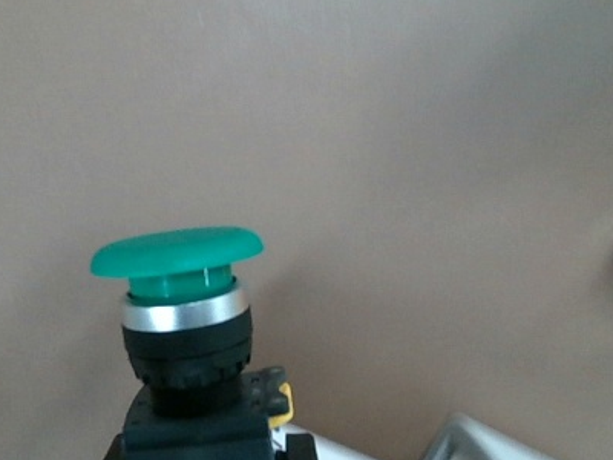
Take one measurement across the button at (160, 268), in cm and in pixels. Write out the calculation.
Physical size ~ 3.3 cm
Endpoints: (97, 275), (244, 259)
Size in the image = sqrt((244 - 97)**2 + (275 - 259)**2) = 148 px
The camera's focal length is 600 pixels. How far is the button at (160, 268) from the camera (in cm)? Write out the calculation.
Distance from the camera = focal length * physical size / size in the image = 600 * 3.3 / 148 = 13.4 cm
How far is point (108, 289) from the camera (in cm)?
33.1
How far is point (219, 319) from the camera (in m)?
0.128
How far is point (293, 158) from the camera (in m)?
0.318
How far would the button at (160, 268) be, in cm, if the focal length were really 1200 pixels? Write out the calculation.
Distance from the camera = focal length * physical size / size in the image = 1200 * 3.3 / 148 = 26.8 cm
